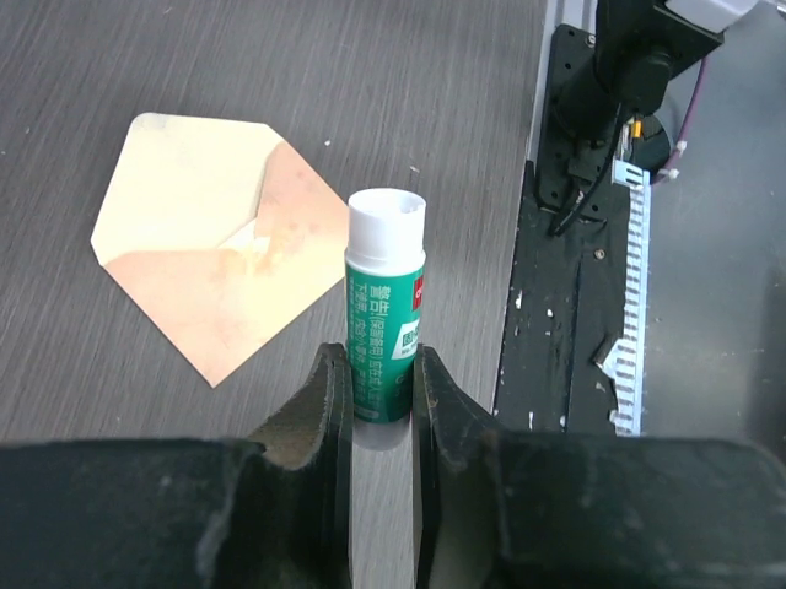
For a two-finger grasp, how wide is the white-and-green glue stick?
1.7 centimetres
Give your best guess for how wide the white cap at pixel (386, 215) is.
1.6 centimetres
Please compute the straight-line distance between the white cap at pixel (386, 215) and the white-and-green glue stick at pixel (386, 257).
0.9 centimetres
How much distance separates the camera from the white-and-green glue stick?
10.6 centimetres
